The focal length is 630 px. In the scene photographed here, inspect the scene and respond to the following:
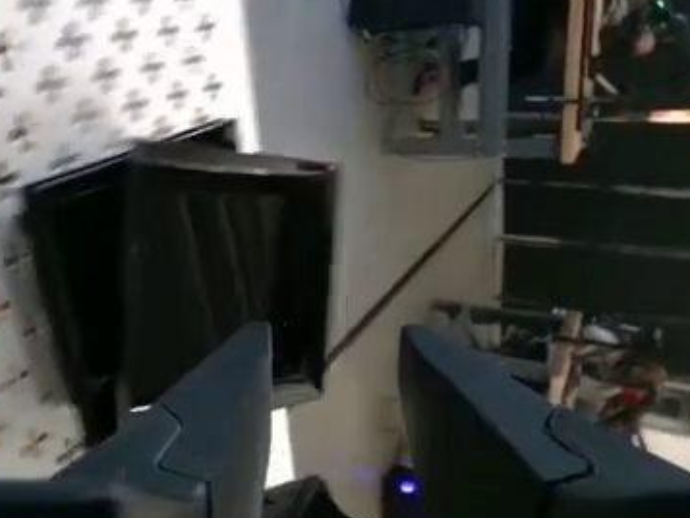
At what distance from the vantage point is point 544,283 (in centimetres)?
478.8

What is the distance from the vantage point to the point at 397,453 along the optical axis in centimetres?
374.8

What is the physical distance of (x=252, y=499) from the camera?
0.279 feet

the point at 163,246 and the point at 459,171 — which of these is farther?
the point at 459,171

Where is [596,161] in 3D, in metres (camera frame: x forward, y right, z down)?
(4.192, 1.614, -0.635)

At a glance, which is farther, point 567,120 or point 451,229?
point 451,229

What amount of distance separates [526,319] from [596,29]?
68.02 inches

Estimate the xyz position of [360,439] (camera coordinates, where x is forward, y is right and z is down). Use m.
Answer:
(3.235, 0.070, 0.922)

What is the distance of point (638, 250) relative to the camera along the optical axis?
413.7 centimetres

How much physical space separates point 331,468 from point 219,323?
2.969 metres

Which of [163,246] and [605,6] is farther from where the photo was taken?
[605,6]

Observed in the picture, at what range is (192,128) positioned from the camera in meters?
0.167

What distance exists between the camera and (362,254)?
9.732ft

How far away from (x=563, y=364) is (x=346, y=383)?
46.09 inches

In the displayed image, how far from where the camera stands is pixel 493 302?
17.224ft

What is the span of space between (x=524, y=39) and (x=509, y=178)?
2.186 metres

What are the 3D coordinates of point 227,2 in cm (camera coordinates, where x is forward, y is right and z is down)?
(17.4, -3.4, -7.3)

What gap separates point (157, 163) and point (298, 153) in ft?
7.314

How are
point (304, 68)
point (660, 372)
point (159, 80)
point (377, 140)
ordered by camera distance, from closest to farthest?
point (159, 80)
point (304, 68)
point (377, 140)
point (660, 372)

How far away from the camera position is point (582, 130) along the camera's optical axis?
106.45 inches

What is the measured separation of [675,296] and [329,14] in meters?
2.954

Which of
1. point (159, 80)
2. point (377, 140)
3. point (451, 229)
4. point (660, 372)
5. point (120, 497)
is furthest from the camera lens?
point (451, 229)

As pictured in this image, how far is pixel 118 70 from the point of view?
0.140m
